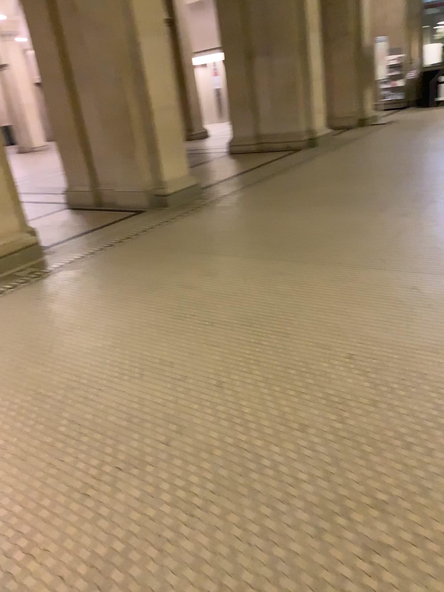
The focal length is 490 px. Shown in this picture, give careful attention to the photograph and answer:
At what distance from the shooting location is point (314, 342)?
2643 mm

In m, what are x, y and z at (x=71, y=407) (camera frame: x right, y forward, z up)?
(-0.73, 2.39, -0.57)

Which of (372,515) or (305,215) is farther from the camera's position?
(305,215)

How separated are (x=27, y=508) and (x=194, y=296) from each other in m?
1.89

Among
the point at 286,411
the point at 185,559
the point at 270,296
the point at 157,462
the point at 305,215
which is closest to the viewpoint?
the point at 185,559

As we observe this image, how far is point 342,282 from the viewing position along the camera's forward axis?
333 centimetres

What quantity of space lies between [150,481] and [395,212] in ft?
12.1

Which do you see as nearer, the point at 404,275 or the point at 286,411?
the point at 286,411

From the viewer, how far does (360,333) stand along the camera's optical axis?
2656mm

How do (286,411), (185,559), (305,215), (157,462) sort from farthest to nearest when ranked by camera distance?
(305,215) → (286,411) → (157,462) → (185,559)

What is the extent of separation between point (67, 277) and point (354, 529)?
3.32 metres

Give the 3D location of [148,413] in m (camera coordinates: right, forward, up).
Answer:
(-0.33, 2.25, -0.57)

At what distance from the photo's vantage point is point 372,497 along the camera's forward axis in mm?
1645

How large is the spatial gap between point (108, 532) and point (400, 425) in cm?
116

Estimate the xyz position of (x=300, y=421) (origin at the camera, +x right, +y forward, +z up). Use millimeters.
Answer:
(334, 2059, -551)

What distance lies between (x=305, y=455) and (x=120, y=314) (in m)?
1.84

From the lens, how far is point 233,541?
61.5 inches

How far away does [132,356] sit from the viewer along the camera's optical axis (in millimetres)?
2779

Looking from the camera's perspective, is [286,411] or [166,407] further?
[166,407]

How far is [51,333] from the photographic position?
3.23 metres

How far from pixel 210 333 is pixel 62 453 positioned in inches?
44.0

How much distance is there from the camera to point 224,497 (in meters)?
1.73

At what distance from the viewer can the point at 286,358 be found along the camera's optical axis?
2533mm
